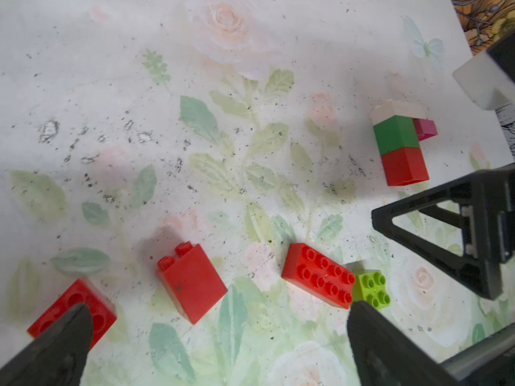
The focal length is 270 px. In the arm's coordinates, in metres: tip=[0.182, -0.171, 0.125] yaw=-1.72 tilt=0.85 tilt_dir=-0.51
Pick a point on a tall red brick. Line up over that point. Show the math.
Tall red brick: at (191, 288)
Going straight down, the gripper lands at: (173, 292)
Offset right in the picture ≈ 0.012 m
Offset up in the picture ≈ 0.002 m
Picture right, in the arm's axes = (cos(yaw), sin(yaw)) = (cos(-1.72), sin(-1.72)) = (-0.149, -0.989)
Picture up, in the arm's axes = (-sin(yaw), cos(yaw)) = (0.989, -0.149)
Move = offset right × picture right + offset up × picture up = 0.012 × (-0.149, -0.989) + 0.002 × (0.989, -0.149) = (0.000, -0.012) m
Target = tip + move = (0.182, -0.171) + (0.000, -0.012) = (0.182, -0.183) m
Length of the move = √(0.000² + (-0.012)²) = 0.012 m
Lined up before moving (within 0.02 m)? 0.012 < 0.02, so yes
